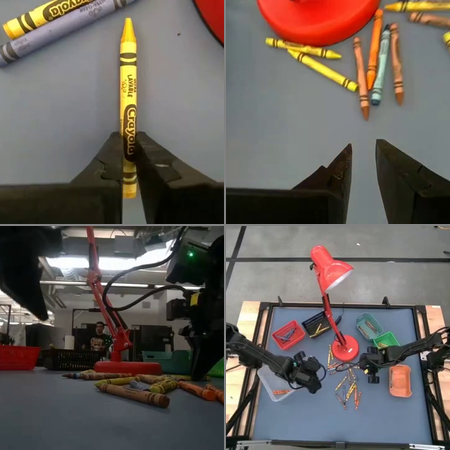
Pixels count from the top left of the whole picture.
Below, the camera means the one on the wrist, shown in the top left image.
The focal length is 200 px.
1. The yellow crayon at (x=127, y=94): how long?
About 87 millimeters.
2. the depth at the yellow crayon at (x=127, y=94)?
About 94 millimeters.
